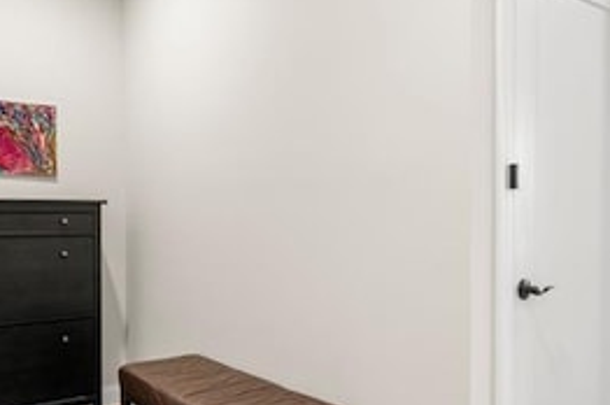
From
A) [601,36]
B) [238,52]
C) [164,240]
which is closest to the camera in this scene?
[601,36]

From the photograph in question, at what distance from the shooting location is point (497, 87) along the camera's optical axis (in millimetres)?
1890

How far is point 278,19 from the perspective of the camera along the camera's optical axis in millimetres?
2638

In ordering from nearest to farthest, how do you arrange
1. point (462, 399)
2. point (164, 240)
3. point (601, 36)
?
point (462, 399), point (601, 36), point (164, 240)

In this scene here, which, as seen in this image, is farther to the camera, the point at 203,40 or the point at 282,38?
the point at 203,40

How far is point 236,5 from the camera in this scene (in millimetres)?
2905

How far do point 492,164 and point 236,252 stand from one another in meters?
1.38

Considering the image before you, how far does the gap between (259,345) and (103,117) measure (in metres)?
1.91

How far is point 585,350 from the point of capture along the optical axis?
2250 mm

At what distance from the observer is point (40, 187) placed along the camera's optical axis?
3.60m

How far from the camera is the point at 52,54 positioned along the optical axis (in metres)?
3.64

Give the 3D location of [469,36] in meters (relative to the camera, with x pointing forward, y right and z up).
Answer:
(1.84, 0.48, 0.48)

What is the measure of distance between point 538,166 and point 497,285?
46 cm

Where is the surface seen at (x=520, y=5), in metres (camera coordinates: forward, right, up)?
(1.98, 0.67, 0.61)

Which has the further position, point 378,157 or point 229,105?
point 229,105

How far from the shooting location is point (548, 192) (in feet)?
6.94

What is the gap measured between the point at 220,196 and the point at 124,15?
161 cm

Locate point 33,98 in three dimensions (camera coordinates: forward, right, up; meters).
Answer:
(3.58, -1.57, 0.59)

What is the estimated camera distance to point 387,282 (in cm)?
209

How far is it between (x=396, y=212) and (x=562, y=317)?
69 cm

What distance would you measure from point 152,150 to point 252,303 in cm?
130

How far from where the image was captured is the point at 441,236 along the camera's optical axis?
1.91m
